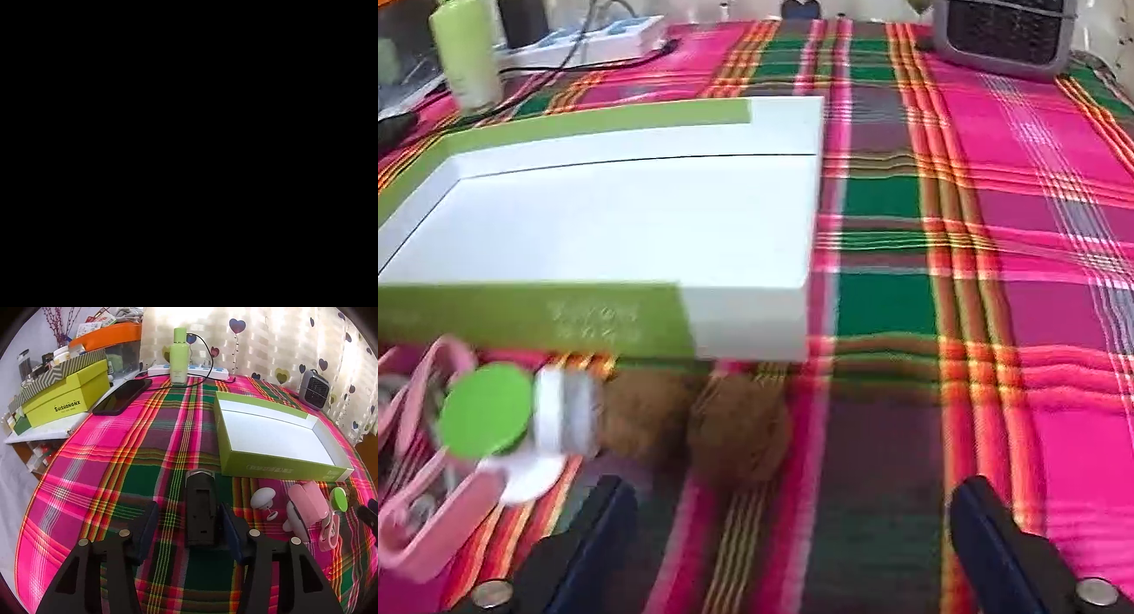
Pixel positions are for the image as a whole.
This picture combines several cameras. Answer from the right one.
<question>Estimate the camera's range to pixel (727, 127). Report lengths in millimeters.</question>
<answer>274 millimeters</answer>
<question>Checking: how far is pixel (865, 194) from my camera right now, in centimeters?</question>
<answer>25.1 centimeters</answer>
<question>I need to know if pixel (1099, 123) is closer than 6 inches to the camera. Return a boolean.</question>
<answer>false</answer>
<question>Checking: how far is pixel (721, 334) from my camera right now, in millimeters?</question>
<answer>176 millimeters</answer>
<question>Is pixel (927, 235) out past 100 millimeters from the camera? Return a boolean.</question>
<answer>true</answer>
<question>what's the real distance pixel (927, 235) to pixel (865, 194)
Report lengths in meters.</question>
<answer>0.042 meters</answer>
